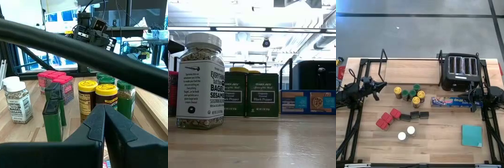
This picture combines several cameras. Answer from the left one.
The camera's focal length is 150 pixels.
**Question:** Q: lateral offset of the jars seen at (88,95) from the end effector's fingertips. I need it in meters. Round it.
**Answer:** 0.01 meters left to line up with the jars seen at (88,95).

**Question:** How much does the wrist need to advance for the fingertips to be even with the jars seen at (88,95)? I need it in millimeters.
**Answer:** Approx. 225 millimeters.

